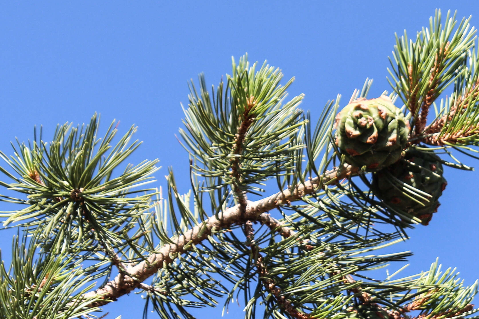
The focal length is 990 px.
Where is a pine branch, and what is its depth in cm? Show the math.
Position in the image: (210, 228)
Edges: (88, 295), (346, 164)
Span in pixels = √((346 − 88)² + (295 − 164)²) = 289 px
Actual span ≈ 15.6 cm
Distance = focal length × actual span ÷ span in pixels = 990 × 15.6 ÷ 289 = 53.4 cm
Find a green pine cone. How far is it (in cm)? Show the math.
Position in the image: (371, 132)
Edges: (335, 137), (408, 128)
Span in pixels = √((408 − 335)² + (137 − 128)²) = 74 px
Actual span ≈ 3.4 cm
Distance = focal length × actual span ÷ span in pixels = 990 × 3.4 ÷ 74 = 45.5 cm
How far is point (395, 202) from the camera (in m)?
0.485
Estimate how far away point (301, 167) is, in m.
0.503
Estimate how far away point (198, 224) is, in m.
0.544
